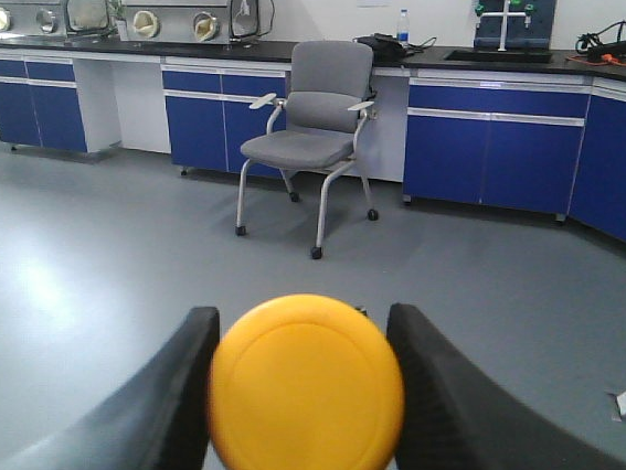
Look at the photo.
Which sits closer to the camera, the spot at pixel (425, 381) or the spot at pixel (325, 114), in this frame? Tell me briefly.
The spot at pixel (425, 381), I think.
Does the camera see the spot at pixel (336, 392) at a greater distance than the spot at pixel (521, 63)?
no
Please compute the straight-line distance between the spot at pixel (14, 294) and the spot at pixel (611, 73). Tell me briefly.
259 centimetres or so.
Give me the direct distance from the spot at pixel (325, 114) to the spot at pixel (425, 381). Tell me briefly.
Roughly 265 centimetres in a straight line.
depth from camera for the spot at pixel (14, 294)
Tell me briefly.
The depth is 217 centimetres.
